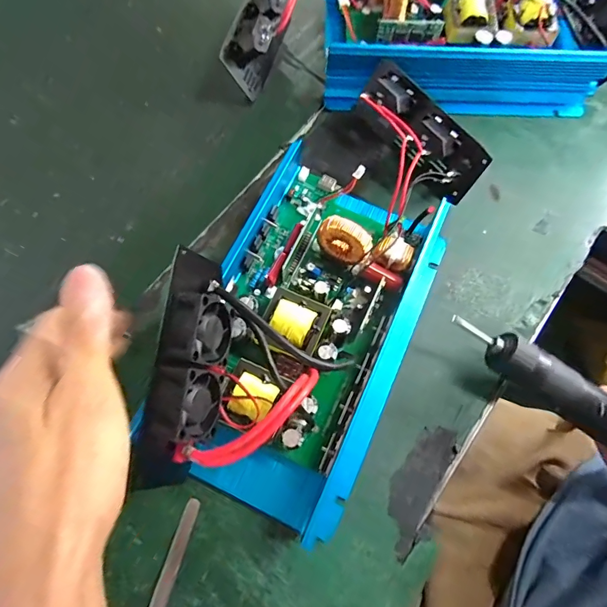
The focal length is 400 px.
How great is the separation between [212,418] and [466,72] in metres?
0.383

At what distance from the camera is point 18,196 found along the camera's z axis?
1093mm

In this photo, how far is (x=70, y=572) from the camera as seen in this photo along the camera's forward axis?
14.3 cm

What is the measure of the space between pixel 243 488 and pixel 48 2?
3.863 ft

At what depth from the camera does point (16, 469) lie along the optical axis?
155 millimetres

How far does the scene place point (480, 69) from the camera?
1.245 feet

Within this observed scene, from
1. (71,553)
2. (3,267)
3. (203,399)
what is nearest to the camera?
(71,553)

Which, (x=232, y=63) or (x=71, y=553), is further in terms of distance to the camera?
(x=232, y=63)

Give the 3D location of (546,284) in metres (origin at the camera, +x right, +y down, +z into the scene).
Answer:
(0.213, -0.017, 0.353)

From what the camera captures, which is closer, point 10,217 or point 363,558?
point 363,558

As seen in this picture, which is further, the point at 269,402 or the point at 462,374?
the point at 462,374

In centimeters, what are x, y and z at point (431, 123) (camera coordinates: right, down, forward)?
(10.8, -15.2, 34.0)

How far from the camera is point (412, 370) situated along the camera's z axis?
33.0cm

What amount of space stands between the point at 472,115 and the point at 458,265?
17.2 centimetres

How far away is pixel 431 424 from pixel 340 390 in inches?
3.07

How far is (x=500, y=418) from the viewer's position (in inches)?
17.05

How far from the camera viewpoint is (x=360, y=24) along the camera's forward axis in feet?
1.423

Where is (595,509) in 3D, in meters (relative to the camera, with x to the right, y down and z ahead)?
(0.257, 0.181, 0.354)

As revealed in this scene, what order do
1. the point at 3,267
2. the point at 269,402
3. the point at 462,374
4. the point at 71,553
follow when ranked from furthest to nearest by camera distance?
the point at 3,267
the point at 462,374
the point at 269,402
the point at 71,553

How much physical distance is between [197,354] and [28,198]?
3.848ft

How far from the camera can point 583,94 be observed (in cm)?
40.0

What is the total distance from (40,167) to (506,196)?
1.200m

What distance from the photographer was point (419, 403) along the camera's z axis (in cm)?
32.1
